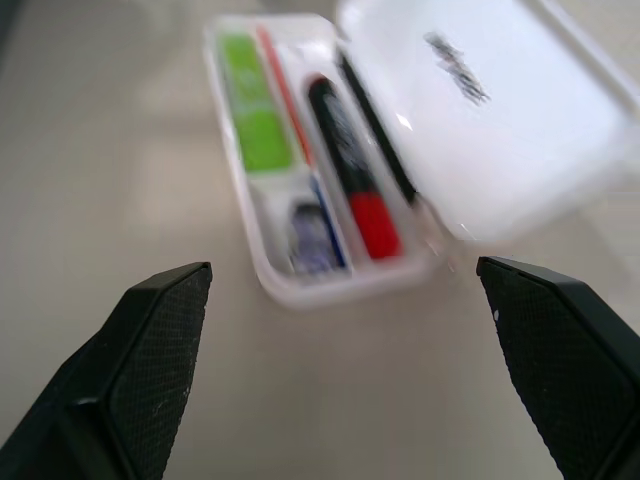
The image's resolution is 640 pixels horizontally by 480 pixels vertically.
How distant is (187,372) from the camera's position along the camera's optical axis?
84mm

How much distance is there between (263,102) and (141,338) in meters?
0.187

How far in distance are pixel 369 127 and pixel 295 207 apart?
0.072 metres

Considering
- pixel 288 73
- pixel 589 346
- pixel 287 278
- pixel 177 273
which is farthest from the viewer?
pixel 288 73

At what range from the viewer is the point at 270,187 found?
0.199 metres

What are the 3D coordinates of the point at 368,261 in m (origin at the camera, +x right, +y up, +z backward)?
(0.025, -0.010, -0.180)

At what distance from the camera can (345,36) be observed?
0.871ft

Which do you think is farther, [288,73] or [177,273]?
[288,73]

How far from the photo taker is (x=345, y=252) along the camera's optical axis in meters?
0.179

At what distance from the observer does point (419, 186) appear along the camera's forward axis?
0.669 ft

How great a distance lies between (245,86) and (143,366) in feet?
0.653

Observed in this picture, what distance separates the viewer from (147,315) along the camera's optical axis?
2.64 inches

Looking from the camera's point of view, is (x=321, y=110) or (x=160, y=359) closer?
(x=160, y=359)

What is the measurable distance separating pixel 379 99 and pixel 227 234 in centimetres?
12.8

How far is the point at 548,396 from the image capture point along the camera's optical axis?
0.237 feet

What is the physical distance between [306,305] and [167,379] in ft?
0.298

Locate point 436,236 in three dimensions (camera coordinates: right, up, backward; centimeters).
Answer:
(5.8, 0.2, -18.7)

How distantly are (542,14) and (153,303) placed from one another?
0.676ft

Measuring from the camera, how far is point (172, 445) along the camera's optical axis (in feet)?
0.247

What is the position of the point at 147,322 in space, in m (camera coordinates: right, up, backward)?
(-0.028, -0.014, -0.066)

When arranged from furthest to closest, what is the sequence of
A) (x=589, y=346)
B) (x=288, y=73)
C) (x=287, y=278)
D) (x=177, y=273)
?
(x=288, y=73)
(x=287, y=278)
(x=177, y=273)
(x=589, y=346)

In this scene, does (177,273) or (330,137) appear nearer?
(177,273)

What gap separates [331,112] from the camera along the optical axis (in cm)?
21.6
